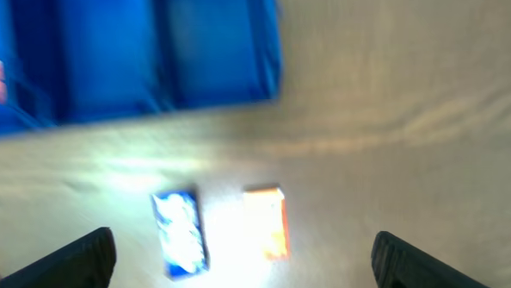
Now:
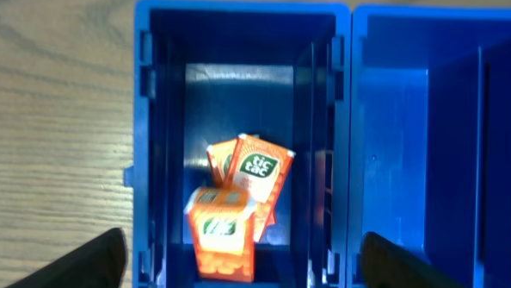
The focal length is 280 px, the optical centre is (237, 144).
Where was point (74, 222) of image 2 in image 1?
out of view
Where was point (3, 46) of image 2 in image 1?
out of view
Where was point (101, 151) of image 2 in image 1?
out of view
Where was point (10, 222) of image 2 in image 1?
out of view
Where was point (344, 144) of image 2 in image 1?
out of view
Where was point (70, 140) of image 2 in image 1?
out of view
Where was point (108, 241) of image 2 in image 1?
on the gripper
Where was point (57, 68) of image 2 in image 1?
out of view
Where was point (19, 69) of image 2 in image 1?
out of view
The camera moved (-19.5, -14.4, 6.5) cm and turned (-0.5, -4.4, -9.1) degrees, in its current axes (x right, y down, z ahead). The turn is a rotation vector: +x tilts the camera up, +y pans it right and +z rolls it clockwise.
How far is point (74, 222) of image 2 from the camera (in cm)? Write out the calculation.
In image 1: out of view, so can't triangulate
Depth by eye ≈ 20.6 cm
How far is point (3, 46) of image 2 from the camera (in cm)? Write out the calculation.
In image 1: out of view, so can't triangulate
Depth by eye ≈ 20.4 cm
